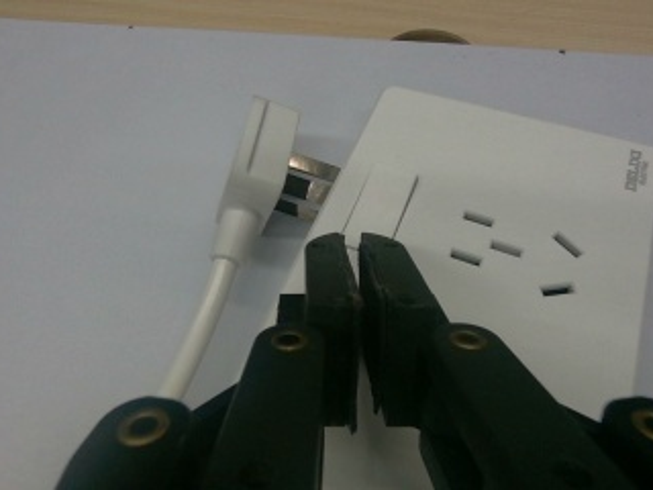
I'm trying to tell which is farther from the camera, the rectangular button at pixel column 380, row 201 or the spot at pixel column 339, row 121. the spot at pixel column 339, row 121
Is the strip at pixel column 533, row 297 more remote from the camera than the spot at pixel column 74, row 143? no
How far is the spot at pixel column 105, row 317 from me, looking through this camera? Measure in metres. around 0.145 metres
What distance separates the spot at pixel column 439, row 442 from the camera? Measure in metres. around 0.069 metres
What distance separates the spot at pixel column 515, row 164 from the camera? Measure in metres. around 0.130 metres
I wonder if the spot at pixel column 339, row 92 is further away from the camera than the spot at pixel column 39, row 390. yes
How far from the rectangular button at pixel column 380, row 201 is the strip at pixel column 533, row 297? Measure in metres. around 0.047 metres
